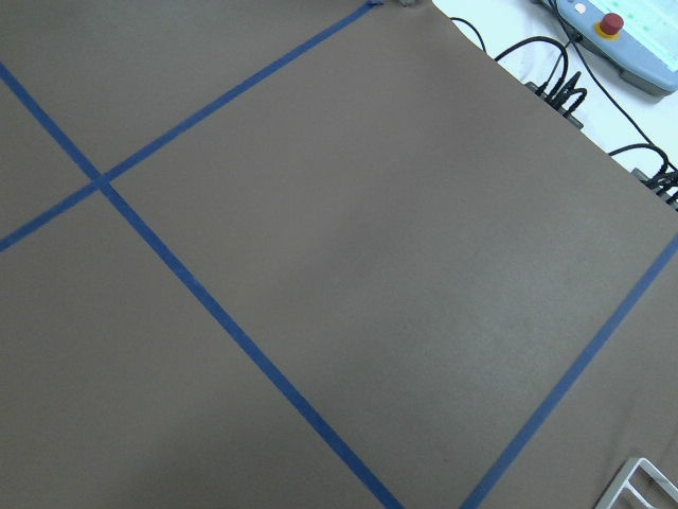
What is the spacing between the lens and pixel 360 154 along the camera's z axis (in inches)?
18.39

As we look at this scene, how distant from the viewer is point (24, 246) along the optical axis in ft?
1.284

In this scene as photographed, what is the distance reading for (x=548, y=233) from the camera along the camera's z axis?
1.514ft

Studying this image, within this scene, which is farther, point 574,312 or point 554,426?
point 574,312

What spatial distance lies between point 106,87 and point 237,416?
32.4cm

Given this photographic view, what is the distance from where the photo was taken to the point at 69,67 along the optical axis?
460 mm

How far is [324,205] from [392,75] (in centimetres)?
17.0

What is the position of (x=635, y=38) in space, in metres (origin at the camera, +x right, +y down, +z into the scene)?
(0.416, -0.302, 0.688)

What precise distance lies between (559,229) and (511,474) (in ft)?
0.741

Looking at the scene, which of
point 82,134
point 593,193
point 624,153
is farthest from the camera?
point 624,153

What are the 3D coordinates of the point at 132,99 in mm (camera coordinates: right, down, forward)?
(-193, -143, 457)

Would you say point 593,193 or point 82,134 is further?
point 593,193

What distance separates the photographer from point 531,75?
67.3cm

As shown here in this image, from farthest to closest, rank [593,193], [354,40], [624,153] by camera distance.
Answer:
[624,153] > [354,40] > [593,193]

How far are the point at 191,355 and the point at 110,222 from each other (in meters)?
0.134

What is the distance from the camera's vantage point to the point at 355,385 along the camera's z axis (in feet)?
1.264

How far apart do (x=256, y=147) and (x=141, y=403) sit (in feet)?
0.784

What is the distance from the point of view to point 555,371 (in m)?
0.411

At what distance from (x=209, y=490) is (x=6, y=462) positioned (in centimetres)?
13.9

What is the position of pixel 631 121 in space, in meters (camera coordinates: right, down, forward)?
(0.374, -0.168, 0.626)

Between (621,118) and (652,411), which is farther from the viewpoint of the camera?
(621,118)

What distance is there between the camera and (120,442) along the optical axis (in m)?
0.348

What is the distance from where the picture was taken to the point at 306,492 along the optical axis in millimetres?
352
